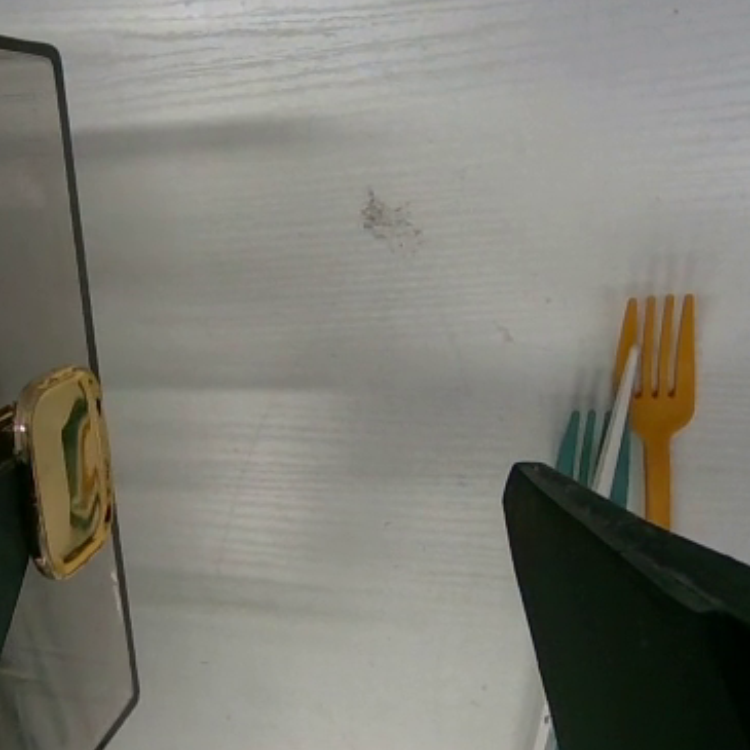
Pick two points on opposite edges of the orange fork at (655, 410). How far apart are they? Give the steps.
Real span ≈ 1.8 cm
Edges: (631, 410), (693, 410)
Apparent span = 693 - 631 = 62 px
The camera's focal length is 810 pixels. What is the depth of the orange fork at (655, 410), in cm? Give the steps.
Distance from the camera = focal length · real span / apparent span = 810 · 1.8 / 62 = 23.5 cm
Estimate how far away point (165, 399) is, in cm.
28.8
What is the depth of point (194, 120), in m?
0.254
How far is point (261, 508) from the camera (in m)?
0.291
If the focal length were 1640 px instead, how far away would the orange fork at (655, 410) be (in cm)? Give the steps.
Distance from the camera = focal length · real span / apparent span = 1640 · 1.8 / 62 = 47.6 cm
